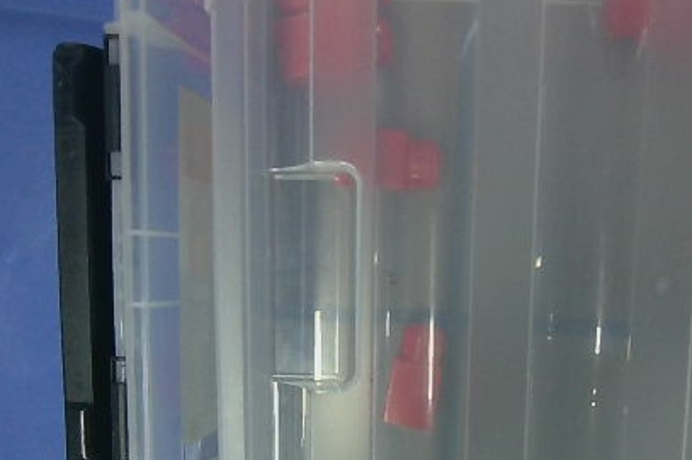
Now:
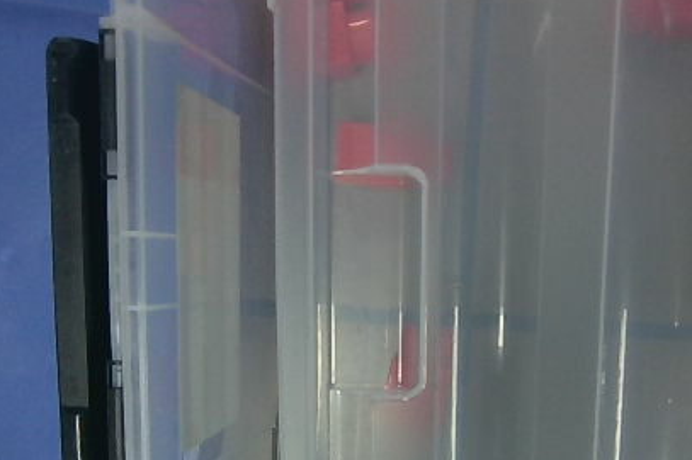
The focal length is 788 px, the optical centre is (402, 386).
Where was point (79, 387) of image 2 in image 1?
[83, 383]
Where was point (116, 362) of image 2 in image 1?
[119, 358]
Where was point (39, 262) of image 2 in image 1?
[43, 264]
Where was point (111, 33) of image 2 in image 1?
[115, 38]
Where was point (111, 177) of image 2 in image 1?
[115, 177]
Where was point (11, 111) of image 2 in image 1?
[15, 116]
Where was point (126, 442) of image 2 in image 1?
[130, 435]
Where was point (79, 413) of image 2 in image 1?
[83, 408]
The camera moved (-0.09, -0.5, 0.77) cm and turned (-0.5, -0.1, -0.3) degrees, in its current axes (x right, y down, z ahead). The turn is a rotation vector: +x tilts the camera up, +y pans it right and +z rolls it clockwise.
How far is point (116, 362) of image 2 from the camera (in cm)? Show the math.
Match in image 1: (119, 358)
Lens distortion: small
Without the rotation = (119, 358) rotated by (0.5, 0.1, 0.3) degrees = (121, 350)
Disparity in y = 350 − 362 = -12 px
Pixels from centre = 350 − 386 = -36 px
Depth = (focal length × move down − pixels from centre × move ahead) ÷ disparity = (788 × (-0.5) − (-36) × 0.77) ÷ (-12) = (-394 − (-27.72)) ÷ (-12) = -366.28 ÷ (-12) = 30.5 cm
